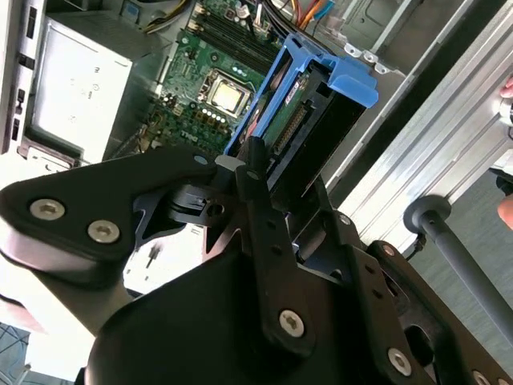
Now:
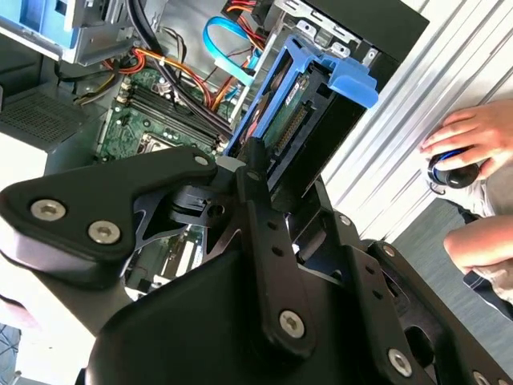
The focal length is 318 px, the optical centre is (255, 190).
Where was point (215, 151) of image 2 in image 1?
hidden
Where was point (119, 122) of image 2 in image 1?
[186, 54]
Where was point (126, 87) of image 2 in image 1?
[200, 10]
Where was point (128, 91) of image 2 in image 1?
[202, 15]
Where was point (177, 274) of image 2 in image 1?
hidden
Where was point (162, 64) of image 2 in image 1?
out of view
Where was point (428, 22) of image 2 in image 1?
out of view
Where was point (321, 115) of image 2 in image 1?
moved
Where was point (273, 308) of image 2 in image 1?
on the gripper
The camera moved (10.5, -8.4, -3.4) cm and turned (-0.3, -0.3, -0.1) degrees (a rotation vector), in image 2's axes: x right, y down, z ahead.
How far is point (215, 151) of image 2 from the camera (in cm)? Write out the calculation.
Match in image 1: hidden, so can't triangulate
Estimated depth ≈ 46.5 cm
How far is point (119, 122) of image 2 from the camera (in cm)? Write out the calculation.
Match in image 1: (186, 54)
Lens distortion: small
Corrected for the turn = (186, 54) rotated by (0.3, 0.3, 0.1) degrees = (188, 52)
Parallax in y = 52 - 122 = -70 px
Pixels from centre = 52 - 190 = -138 px
Depth = (focal length × move down - pixels from centre × move ahead) / parallax = (318 × (-8.4) - (-138) × (-3.4)) / (-70) = (-2671.2 - 469.2) / (-70) = -3140.4 / (-70) = 44.9 cm
